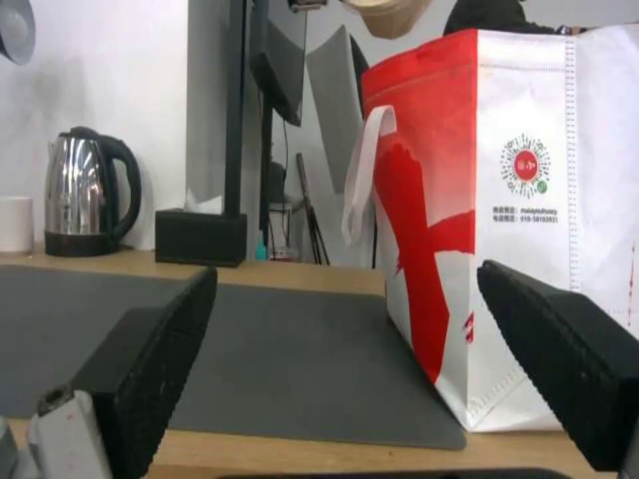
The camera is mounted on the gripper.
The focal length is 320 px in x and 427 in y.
distant one of the spot at <502, 397>, the spot at <290, 106> = The spot at <290, 106>
farther-by the spot at <291, 149> vs the spot at <496, 438> = 278cm
farther object (the spot at <41, 353> | the spot at <434, 164>) = The spot at <41, 353>
distance camera to the spot at <384, 434> = 30cm
line length the spot at <434, 164> to the spot at <384, 434> = 20cm
the spot at <290, 106> to the spot at <502, 397> straight line = 110cm
